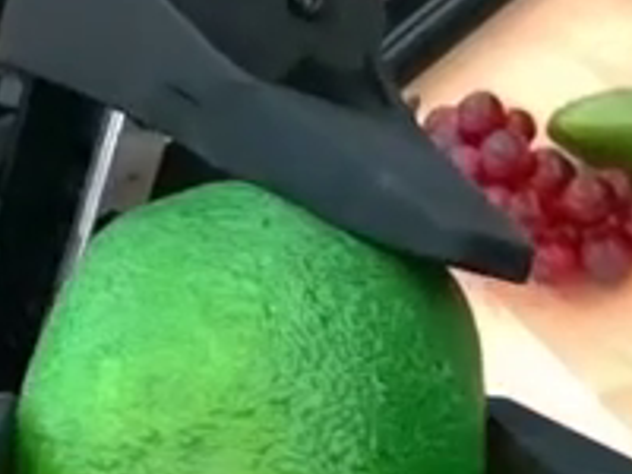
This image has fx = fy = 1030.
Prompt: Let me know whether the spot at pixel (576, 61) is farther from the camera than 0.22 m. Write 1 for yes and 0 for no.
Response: 1

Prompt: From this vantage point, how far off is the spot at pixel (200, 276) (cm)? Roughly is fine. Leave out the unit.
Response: 10

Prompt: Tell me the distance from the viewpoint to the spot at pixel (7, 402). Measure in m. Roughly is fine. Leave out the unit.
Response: 0.10

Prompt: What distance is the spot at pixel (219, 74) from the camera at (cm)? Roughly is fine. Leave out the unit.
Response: 13

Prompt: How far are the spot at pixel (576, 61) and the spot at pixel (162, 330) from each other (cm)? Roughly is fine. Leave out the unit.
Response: 44

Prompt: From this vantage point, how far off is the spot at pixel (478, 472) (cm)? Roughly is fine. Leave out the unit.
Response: 10

